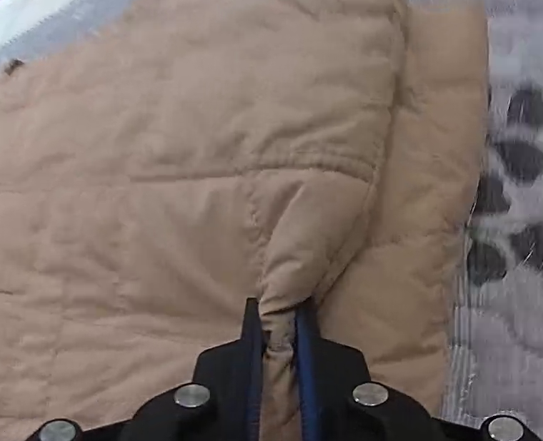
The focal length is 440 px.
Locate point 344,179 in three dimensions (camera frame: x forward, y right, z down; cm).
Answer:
(11.8, 2.0, -1.1)

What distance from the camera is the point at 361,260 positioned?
12.1 centimetres

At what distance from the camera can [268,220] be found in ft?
0.405

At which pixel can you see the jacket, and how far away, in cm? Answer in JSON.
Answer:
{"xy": [136, 175], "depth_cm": 15.7}

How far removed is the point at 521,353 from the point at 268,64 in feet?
0.428

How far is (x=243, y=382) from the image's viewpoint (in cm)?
8.7

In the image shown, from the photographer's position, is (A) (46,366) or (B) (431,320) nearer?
(B) (431,320)

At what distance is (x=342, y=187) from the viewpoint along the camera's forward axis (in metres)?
0.118

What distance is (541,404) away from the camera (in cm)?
11.3

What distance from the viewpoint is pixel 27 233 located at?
0.577 ft

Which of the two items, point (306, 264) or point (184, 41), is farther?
point (184, 41)

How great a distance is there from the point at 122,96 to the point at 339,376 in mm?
154

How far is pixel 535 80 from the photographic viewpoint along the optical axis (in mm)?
153

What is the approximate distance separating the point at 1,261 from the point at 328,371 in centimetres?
16.6

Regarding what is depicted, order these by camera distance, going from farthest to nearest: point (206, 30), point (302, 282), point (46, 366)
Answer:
point (206, 30) > point (46, 366) > point (302, 282)

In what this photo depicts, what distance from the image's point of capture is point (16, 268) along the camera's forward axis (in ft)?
0.563

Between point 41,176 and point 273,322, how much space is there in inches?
5.54

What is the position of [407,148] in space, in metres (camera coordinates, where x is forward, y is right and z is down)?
(0.127, 0.041, -0.022)
